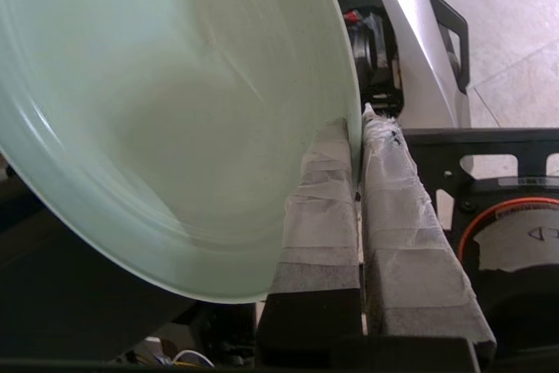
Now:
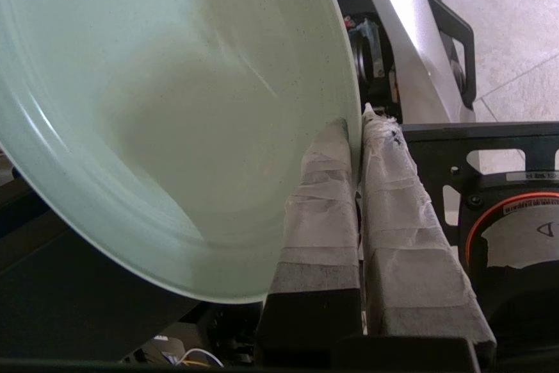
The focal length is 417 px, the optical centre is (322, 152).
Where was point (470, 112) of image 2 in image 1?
[465, 98]
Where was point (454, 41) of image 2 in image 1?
[450, 33]
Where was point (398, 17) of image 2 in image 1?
[402, 11]
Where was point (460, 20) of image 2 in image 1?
[457, 14]
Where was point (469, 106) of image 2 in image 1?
[464, 91]
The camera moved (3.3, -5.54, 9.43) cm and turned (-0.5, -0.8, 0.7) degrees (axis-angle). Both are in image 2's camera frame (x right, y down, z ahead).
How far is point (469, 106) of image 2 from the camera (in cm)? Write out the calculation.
In image 1: (464, 91)
Lens distortion: small
Without the rotation = (464, 91) rotated by (0.5, 0.8, -0.7) degrees = (470, 85)
Shift in y = 85 - 106 = -21 px
Pixels from centre = 85 - 152 = -67 px
Depth = (focal length * move down - pixels from centre * move ahead) / shift = (417 * (-5.54) - (-67) * 9.43) / (-21) = (-2310.18 - (-631.81)) / (-21) = -1678.37 / (-21) = 79.9 cm
